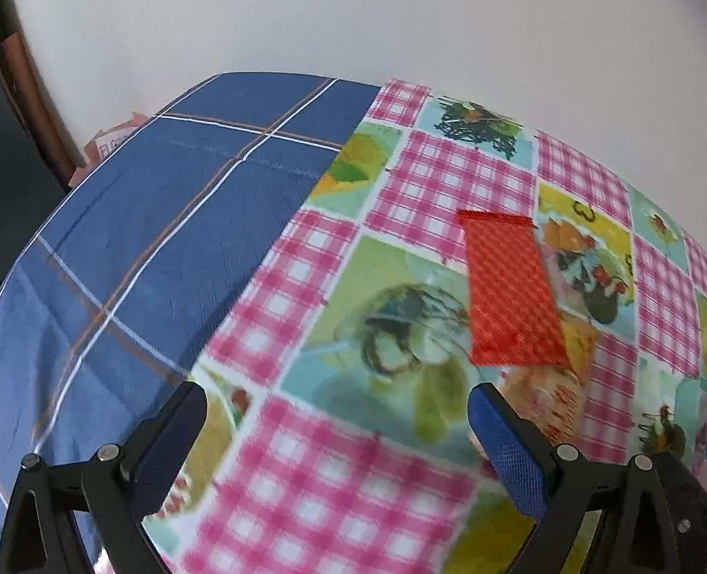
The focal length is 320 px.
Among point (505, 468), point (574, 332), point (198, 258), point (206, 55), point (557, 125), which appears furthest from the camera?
point (206, 55)

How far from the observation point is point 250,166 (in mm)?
255

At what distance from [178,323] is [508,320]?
0.632 ft

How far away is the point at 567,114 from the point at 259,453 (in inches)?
15.85

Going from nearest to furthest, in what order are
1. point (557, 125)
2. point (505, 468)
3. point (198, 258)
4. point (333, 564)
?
point (505, 468)
point (333, 564)
point (198, 258)
point (557, 125)

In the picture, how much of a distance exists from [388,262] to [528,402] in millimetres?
119

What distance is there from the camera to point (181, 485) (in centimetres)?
12.9

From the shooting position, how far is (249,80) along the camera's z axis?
1.172ft

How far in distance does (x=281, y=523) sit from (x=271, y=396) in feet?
0.229

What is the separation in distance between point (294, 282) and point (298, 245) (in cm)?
2.8

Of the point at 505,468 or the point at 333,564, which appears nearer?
the point at 505,468

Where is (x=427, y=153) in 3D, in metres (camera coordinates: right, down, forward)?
(0.065, -0.115, 0.252)

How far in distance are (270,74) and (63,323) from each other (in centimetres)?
40.0

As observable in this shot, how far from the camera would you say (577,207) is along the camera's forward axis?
9.06 inches

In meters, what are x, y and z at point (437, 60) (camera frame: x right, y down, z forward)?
(0.096, -0.247, 0.275)

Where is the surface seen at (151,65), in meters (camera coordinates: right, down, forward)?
(-0.364, -0.418, 0.392)

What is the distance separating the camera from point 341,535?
0.403ft

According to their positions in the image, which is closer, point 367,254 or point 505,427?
point 505,427

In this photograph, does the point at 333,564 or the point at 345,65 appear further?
the point at 345,65

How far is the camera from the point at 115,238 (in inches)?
8.39

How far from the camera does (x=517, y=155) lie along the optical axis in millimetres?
250

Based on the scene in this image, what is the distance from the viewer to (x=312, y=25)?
29.0 cm

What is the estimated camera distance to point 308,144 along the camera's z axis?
10.65 inches
